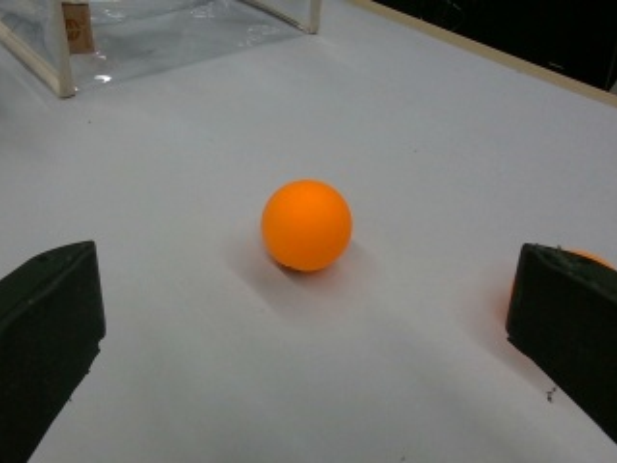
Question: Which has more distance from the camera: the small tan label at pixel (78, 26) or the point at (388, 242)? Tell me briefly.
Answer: It would be the small tan label at pixel (78, 26).

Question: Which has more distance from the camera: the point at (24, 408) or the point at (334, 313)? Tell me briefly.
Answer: It would be the point at (334, 313).

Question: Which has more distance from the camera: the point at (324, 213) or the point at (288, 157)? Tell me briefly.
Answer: It would be the point at (288, 157).

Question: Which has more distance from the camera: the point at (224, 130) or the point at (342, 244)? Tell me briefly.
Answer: It would be the point at (224, 130).

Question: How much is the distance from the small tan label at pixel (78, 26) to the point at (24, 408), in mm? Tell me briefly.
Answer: They're about 272 millimeters apart.

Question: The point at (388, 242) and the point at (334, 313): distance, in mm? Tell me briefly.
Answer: About 55 millimeters, straight-line.

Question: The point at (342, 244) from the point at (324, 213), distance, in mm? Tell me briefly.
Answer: It comes to 17 millimeters.

